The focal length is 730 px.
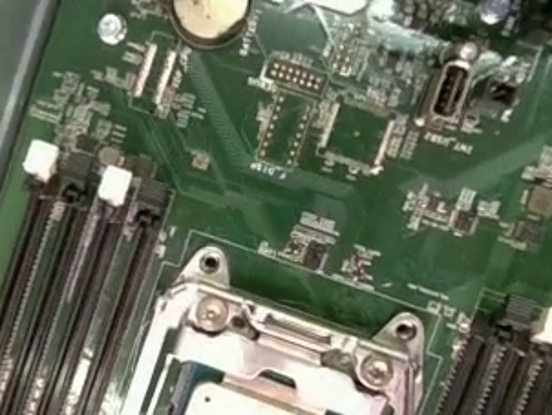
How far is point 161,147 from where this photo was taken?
19.9 cm

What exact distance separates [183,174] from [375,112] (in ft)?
0.177

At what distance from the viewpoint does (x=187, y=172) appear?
199 millimetres

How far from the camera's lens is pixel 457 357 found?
0.203 m

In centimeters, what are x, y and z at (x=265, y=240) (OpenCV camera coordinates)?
(-0.3, 0.9, 20.0)

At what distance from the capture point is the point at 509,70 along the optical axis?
205mm

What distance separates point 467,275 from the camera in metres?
0.204

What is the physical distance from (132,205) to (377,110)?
7.0 cm

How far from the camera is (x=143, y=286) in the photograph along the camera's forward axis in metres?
0.198

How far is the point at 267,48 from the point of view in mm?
201

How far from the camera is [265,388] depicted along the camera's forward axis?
194mm

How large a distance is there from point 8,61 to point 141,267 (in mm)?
65

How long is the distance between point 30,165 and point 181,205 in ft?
0.141

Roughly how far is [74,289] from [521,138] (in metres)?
0.127

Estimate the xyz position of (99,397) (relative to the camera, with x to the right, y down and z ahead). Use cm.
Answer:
(-4.9, 5.3, 19.5)

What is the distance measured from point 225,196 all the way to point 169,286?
0.029 meters

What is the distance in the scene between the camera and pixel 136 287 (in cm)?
19.6

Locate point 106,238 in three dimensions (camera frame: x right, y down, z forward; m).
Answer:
(-0.046, 0.008, 0.193)
